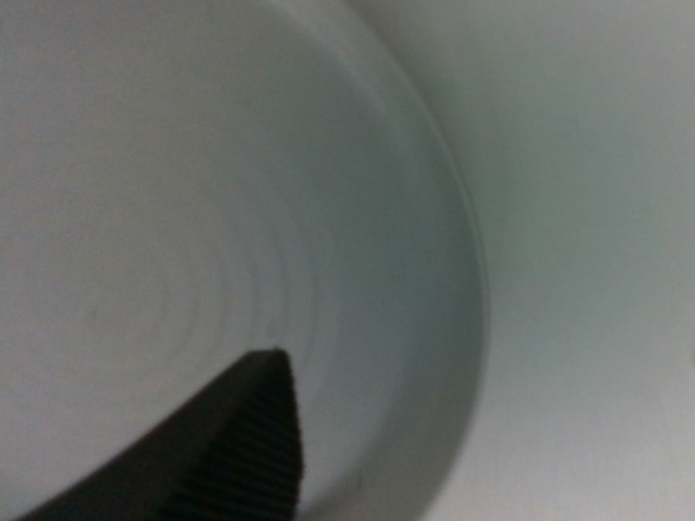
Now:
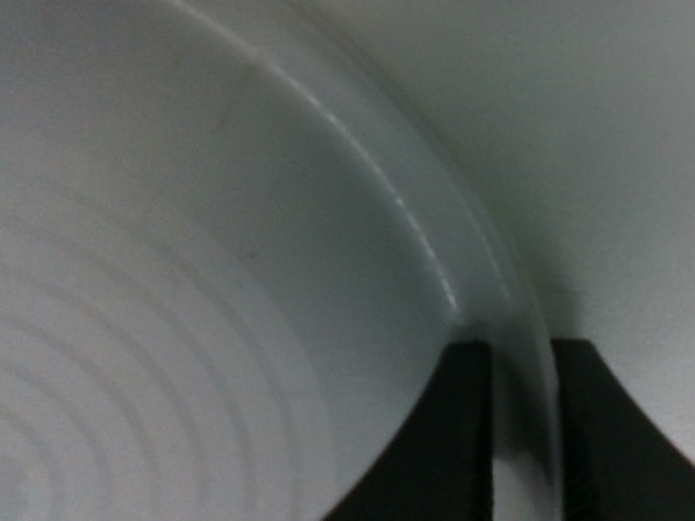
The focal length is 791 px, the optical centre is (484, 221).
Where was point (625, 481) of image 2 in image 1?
on the gripper
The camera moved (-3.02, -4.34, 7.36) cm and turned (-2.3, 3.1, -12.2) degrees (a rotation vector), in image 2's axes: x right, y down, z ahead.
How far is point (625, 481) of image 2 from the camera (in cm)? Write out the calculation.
Same point in image 1: it moves with the camera, so can't triangulate
Depth by eye: about 7.9 cm
